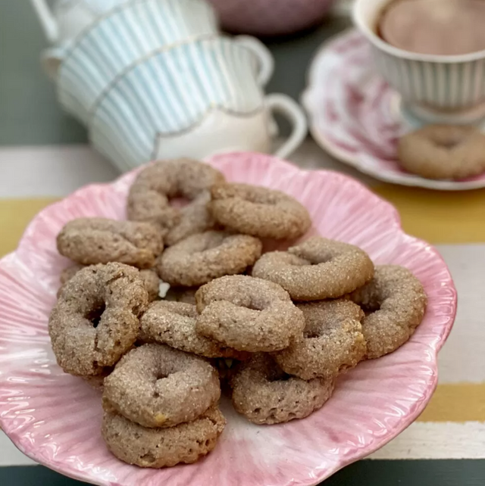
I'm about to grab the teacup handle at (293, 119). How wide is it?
My estimate is 24 mm.

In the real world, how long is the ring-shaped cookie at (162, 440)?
Looks like 52 mm.

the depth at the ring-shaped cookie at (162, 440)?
Its depth is about 445 mm.

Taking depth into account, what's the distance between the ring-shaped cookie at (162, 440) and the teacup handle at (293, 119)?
Just about 285 mm.

